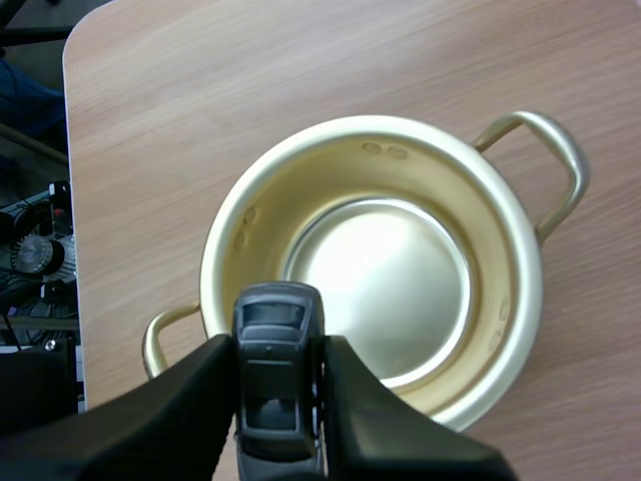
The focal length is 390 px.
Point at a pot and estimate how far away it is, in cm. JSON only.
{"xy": [379, 210], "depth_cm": 25.7}
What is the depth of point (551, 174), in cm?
24.2
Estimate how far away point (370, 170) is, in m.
0.23
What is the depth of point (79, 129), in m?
0.35
